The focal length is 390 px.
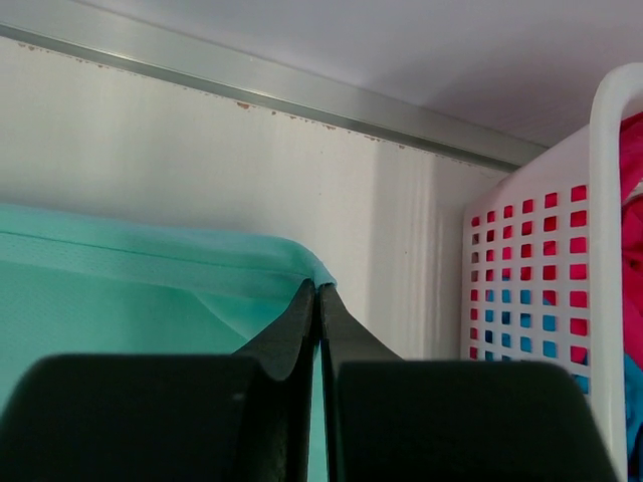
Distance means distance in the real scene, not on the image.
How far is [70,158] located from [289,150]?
0.097 meters

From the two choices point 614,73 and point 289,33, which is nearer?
point 614,73

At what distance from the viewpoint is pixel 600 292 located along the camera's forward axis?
0.432 feet

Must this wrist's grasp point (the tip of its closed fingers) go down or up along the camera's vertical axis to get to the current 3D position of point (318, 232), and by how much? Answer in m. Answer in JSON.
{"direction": "up", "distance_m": 0.022}

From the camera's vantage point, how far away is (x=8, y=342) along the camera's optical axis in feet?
0.493

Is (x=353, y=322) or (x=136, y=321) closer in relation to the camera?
(x=353, y=322)

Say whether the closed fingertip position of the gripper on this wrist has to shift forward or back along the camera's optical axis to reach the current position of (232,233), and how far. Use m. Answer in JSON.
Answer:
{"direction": "forward", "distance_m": 0.034}

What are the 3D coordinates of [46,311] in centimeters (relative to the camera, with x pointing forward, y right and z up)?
(15.4, -11.0, -2.8)

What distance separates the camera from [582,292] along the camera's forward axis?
14.7 centimetres

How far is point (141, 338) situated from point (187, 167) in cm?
7.8

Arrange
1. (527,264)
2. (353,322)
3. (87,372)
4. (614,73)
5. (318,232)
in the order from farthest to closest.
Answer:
(318,232) > (527,264) > (614,73) > (353,322) > (87,372)

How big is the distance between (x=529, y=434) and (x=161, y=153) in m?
0.179

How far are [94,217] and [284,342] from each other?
0.118 m

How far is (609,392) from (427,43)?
0.164m

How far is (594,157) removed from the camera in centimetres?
13.9

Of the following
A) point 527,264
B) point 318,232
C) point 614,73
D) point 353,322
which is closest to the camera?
point 353,322

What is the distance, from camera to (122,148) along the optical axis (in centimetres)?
16.9

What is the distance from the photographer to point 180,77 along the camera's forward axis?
7.33 inches

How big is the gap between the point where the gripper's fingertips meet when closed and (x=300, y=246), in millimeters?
33

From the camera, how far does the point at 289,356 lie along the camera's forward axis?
0.078 metres

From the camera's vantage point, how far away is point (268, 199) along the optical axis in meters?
0.195

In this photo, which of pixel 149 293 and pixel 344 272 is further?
pixel 344 272

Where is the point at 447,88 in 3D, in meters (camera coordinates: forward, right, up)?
(0.231, 0.074, 0.090)

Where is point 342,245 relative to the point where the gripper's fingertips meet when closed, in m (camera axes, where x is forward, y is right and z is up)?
(0.060, 0.013, 0.015)

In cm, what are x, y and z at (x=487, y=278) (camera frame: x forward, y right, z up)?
(20.9, 8.8, -2.0)

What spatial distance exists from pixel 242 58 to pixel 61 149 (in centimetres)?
9.8

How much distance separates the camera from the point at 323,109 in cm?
22.1
